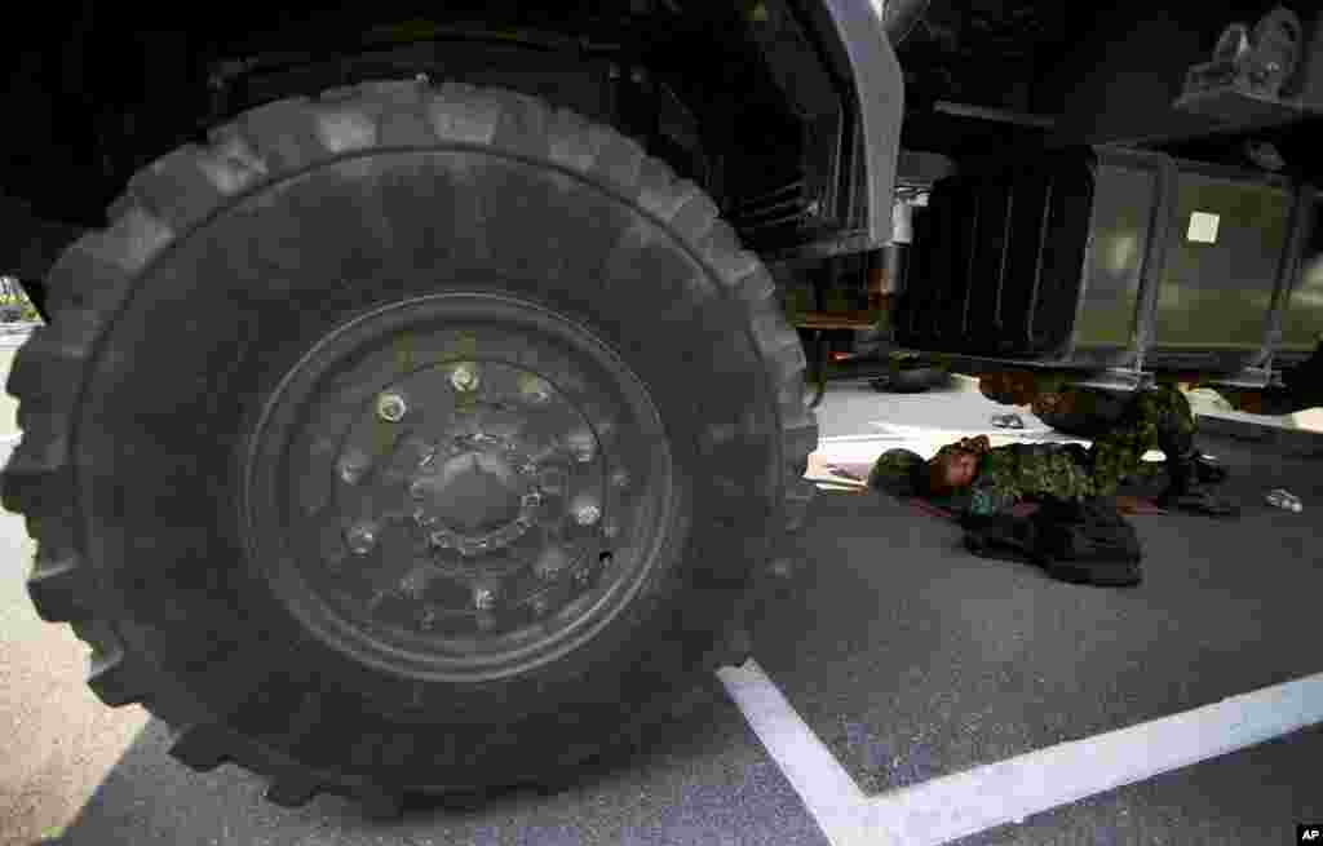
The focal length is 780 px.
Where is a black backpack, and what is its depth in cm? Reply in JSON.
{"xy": [1063, 541], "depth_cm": 190.7}
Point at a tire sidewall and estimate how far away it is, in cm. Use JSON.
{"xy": [277, 326], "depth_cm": 99.0}
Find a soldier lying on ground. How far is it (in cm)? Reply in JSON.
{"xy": [1062, 464], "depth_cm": 234.9}
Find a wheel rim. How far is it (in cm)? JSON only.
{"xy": [456, 488], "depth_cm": 107.6}
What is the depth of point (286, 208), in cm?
97.6
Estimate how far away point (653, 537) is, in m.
1.109
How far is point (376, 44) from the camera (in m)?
1.264
